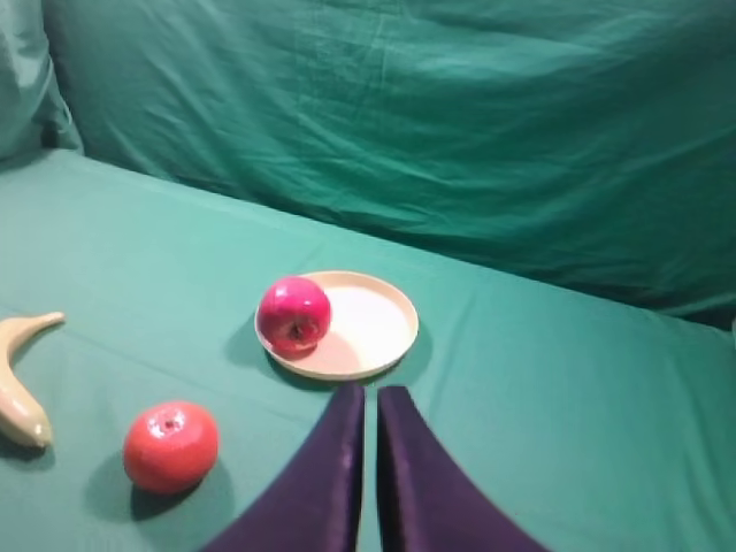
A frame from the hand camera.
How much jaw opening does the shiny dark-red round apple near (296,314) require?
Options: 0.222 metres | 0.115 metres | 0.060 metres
0.060 metres
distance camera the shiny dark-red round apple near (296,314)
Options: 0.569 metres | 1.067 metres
0.569 metres
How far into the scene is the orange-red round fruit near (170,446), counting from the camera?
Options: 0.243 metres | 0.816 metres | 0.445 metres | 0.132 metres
0.445 metres
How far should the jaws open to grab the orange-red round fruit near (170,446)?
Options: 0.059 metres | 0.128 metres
0.059 metres
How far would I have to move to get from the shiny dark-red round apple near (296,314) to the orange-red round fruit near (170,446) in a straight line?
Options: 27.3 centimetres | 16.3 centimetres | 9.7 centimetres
16.3 centimetres
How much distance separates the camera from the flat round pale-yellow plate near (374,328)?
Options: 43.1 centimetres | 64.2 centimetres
64.2 centimetres
